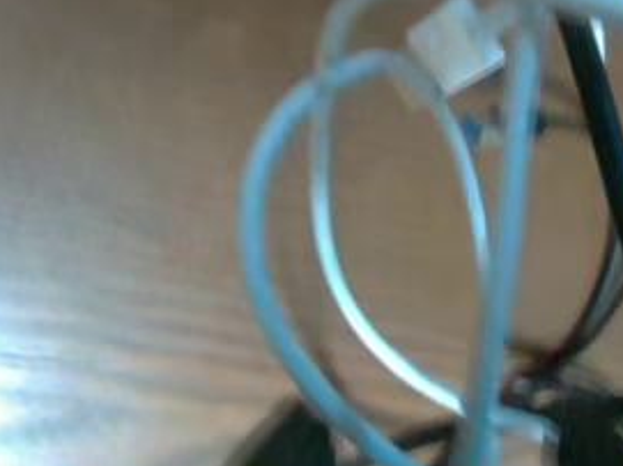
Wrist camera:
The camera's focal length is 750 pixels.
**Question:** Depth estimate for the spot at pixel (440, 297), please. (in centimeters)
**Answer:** Looks like 29.3 centimeters.

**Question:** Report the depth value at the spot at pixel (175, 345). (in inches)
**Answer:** Approximately 10.3 inches.

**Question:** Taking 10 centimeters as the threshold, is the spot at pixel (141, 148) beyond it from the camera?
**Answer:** yes

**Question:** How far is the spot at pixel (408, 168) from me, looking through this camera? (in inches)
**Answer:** It's roughly 10.8 inches from the lens.

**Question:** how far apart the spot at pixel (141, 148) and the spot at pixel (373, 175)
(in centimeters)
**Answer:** Approximately 8.0 centimeters.

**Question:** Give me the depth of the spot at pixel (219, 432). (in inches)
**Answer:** Approximately 10.8 inches.

